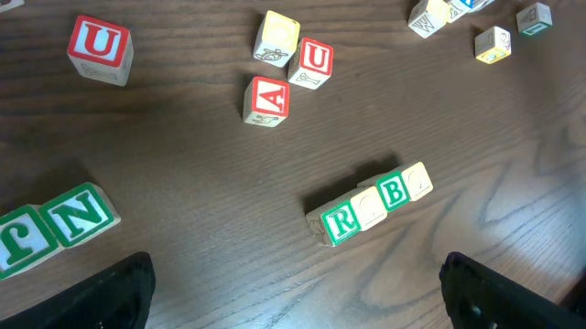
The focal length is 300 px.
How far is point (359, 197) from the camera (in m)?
0.250
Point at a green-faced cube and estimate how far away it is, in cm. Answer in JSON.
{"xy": [80, 214], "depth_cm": 17.3}
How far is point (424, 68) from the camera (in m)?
0.351
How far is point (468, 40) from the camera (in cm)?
39.3
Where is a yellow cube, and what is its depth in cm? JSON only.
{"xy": [493, 41], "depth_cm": 36.8}
